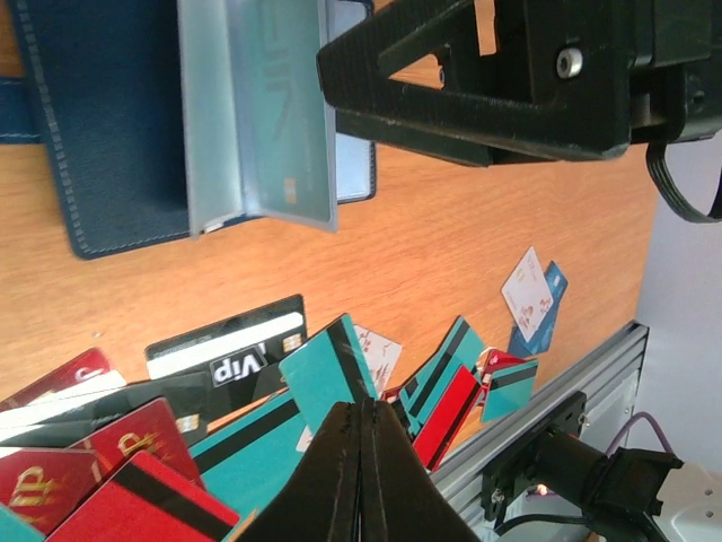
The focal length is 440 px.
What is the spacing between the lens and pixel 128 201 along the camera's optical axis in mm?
174

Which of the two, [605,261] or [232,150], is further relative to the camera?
[605,261]

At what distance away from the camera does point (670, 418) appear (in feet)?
2.235

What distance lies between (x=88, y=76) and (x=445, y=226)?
225 millimetres

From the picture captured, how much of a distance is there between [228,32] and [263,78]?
1.20 inches

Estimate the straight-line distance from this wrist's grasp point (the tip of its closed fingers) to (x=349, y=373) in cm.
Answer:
19.2

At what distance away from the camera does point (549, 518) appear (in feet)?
1.521

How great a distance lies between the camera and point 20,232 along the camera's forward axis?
6.35 inches

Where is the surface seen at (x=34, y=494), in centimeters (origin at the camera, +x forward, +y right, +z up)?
(18.2, -13.4, -9.4)

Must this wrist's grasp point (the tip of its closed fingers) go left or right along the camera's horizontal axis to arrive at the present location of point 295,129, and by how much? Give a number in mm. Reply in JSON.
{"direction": "left", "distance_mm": 24}

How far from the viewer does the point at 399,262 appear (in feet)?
0.960

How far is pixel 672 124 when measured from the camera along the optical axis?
0.381ft

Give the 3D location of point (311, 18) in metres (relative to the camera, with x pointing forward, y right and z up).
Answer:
(0.147, -0.015, 0.083)

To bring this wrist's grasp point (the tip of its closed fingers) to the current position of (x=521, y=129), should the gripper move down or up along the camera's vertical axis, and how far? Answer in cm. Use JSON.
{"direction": "up", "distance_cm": 7.0}

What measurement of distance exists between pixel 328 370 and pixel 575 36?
21.6 centimetres

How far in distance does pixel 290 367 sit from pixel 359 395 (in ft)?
0.209

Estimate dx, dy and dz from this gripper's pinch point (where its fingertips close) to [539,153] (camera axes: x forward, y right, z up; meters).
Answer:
(0.025, 0.049, 0.065)

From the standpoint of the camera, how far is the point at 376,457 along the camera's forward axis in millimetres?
68

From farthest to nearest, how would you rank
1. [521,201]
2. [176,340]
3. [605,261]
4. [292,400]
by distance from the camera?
1. [605,261]
2. [521,201]
3. [292,400]
4. [176,340]

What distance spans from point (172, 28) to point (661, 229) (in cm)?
66.8

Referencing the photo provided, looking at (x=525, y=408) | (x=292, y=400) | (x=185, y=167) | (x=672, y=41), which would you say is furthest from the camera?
(x=525, y=408)

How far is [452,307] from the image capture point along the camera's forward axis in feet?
1.122

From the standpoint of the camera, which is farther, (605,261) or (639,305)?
(639,305)

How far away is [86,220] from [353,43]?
12.0cm

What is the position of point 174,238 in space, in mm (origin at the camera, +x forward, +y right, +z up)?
(190, -79, 12)

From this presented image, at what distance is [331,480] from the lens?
6.2 cm
